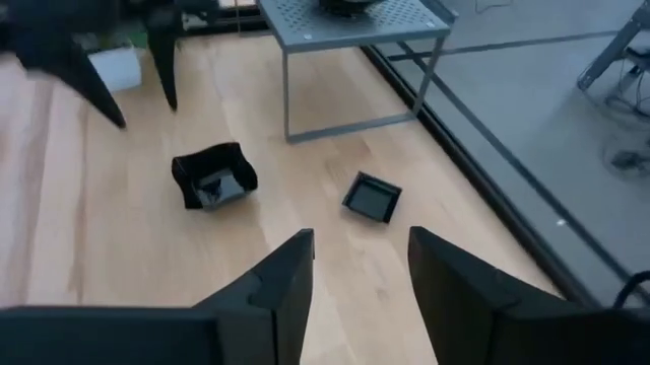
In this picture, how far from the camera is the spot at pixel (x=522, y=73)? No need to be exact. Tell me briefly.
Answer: 2.38 meters from the camera.
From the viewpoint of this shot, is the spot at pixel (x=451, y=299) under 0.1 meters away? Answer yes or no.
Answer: yes
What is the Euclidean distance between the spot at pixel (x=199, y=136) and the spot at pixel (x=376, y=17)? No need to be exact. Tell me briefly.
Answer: roughly 0.30 meters
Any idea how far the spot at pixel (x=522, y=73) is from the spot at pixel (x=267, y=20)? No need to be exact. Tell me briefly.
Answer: Just about 2.56 meters.
